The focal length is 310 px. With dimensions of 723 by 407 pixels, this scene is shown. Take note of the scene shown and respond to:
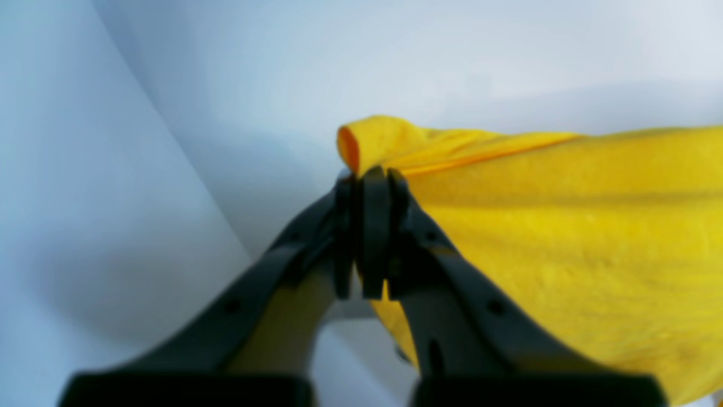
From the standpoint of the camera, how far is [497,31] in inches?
9.96

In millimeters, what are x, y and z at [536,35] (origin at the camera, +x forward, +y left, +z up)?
(255, -142, 143)

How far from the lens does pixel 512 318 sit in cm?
6.0

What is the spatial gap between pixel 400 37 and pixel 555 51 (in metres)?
0.13

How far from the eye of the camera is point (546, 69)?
0.860 feet

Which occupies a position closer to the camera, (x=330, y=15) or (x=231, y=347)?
(x=231, y=347)

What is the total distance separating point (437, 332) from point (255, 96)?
23.8cm

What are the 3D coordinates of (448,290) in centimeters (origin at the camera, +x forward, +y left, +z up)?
(6.9, -1.8, -1.9)

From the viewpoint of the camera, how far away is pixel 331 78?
0.25 meters

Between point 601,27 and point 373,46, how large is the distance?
195 mm

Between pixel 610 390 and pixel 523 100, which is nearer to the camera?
pixel 610 390

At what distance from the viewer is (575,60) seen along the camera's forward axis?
0.857 feet

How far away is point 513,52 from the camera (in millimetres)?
258

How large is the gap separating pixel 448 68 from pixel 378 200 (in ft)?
0.69

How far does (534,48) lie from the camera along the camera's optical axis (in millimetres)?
257

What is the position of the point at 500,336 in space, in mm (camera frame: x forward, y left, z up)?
(56, -24, -24)

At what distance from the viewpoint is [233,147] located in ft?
0.84

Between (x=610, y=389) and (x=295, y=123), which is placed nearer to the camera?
(x=610, y=389)

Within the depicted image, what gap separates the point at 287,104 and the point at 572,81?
0.25 metres

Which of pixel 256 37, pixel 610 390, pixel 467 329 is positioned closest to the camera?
pixel 610 390

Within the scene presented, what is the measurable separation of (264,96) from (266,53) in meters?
0.03

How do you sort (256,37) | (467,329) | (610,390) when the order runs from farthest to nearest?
(256,37)
(467,329)
(610,390)

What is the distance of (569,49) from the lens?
0.849ft
